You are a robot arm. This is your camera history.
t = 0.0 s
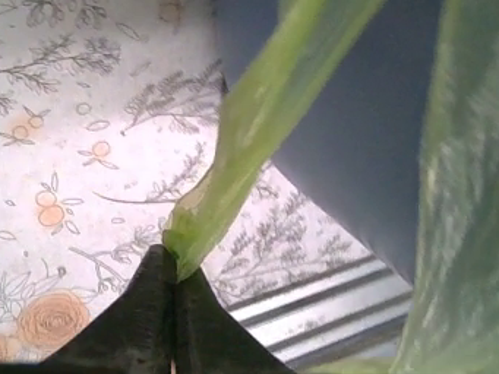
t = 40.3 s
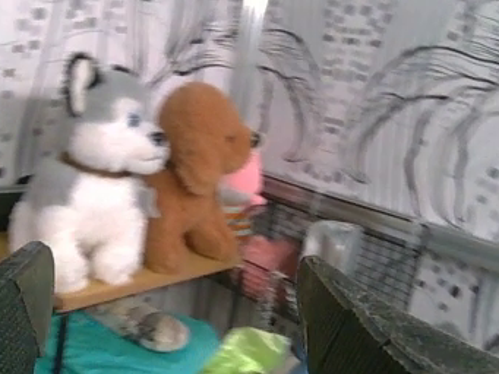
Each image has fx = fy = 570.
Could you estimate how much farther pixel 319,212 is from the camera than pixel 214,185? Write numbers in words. twenty-two centimetres
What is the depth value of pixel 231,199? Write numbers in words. eighty-six centimetres
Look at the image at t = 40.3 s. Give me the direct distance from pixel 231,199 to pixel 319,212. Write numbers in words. fourteen centimetres
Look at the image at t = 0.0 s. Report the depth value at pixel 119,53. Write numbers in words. twenty-seven centimetres
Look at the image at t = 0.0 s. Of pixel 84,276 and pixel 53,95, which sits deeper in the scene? pixel 84,276
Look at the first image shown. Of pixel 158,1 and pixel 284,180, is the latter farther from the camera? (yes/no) yes
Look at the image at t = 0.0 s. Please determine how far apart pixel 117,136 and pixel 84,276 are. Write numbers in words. eight centimetres
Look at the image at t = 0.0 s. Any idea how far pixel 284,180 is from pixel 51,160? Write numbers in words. thirteen centimetres
